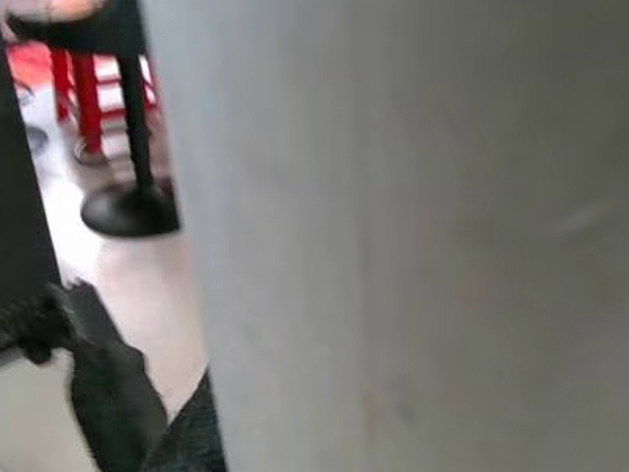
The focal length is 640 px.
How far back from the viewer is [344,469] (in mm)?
56

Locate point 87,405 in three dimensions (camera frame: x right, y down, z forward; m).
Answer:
(-0.048, 0.036, 0.138)

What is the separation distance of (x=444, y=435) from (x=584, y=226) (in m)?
0.021

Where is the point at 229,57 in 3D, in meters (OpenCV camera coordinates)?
(-0.007, -0.014, 0.050)

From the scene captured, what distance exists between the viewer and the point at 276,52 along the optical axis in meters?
0.048

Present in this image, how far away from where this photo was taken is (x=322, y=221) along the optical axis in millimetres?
50

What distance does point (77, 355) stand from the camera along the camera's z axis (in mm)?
146

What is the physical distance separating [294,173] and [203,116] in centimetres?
1.0

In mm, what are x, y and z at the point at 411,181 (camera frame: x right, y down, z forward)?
(7, -4, 47)

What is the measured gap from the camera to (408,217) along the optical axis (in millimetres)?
48

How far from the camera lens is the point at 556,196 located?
45 millimetres

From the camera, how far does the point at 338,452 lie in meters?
0.055

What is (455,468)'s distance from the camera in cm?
5.3

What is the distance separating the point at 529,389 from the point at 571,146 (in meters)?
0.020

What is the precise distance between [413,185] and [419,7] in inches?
0.49

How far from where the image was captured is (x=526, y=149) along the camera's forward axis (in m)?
0.044
